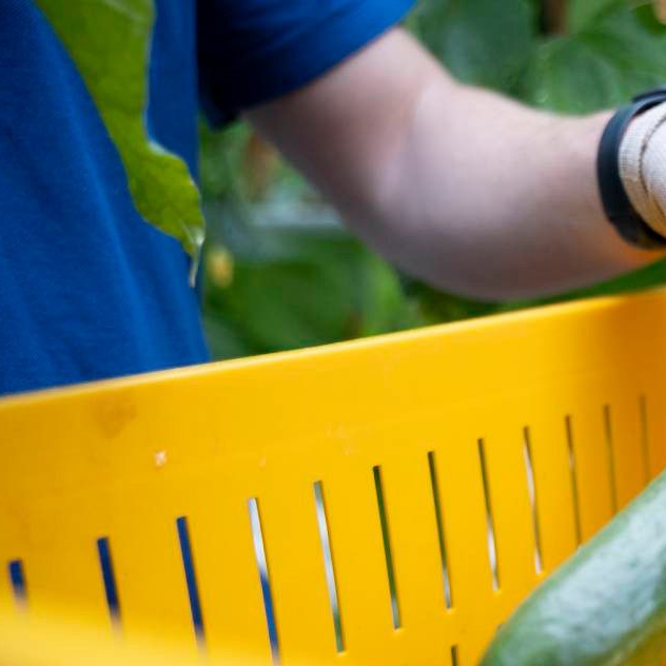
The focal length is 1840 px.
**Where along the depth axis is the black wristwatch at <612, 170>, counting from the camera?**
82.1 cm

